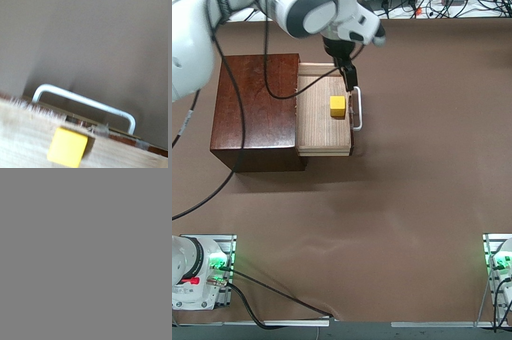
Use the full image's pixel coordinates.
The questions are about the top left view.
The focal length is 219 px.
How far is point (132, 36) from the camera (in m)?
0.477
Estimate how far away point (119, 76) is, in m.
0.482
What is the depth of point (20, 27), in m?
0.461
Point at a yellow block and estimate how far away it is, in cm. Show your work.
Position in the image: (67, 147)
Opposite edges: (61, 164), (73, 131)
Span in pixels = sqrt((73 - 61)^2 + (164 - 131)^2) = 35 px
Physical span: about 5.5 cm
Depth = focal length * physical span / span in pixels = 219 * 5.5 / 35 = 34.4 cm
